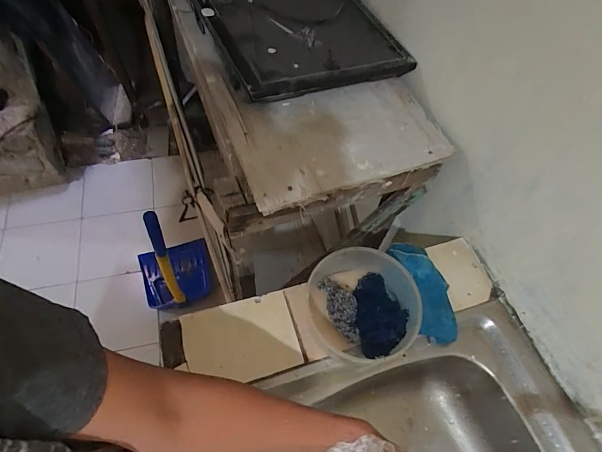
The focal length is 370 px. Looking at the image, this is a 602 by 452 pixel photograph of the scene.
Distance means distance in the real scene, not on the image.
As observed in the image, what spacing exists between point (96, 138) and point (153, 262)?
78.8 centimetres

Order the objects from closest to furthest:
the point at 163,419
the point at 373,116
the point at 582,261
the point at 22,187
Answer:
the point at 163,419
the point at 582,261
the point at 373,116
the point at 22,187

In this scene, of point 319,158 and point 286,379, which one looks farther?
point 319,158

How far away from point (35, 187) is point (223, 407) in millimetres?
1763

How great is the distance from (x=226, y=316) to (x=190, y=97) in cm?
134.7

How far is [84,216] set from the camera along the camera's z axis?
5.403ft

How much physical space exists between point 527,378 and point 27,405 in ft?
2.152

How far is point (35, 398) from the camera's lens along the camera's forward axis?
0.741 ft

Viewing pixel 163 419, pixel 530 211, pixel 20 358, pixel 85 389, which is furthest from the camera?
pixel 530 211

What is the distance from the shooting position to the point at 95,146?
183.5 cm

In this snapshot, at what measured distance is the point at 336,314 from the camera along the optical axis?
566mm

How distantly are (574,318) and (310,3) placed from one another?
2.316 feet

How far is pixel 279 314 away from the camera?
0.593 meters

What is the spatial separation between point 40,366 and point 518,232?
25.06 inches

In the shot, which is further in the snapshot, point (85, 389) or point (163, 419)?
point (163, 419)

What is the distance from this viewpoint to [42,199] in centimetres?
170.5

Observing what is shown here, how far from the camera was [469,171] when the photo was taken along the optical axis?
2.122 feet

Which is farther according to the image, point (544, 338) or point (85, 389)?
point (544, 338)

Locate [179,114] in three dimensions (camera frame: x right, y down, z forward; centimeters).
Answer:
(-36.3, -33.3, 110.0)

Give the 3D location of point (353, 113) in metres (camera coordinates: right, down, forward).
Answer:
(0.093, -0.201, 0.657)

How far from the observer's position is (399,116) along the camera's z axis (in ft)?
2.189

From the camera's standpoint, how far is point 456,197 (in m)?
0.699

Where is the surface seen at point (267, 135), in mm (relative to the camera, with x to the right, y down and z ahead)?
(-57, -153, 625)
